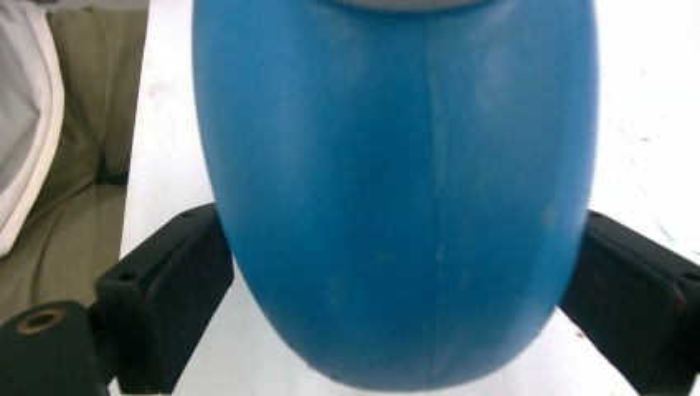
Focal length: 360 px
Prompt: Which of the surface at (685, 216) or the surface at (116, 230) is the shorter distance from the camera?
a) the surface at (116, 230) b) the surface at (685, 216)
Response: b

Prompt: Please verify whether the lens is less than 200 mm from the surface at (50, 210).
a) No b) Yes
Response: a

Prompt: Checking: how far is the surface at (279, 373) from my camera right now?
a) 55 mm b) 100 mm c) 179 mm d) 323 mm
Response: c

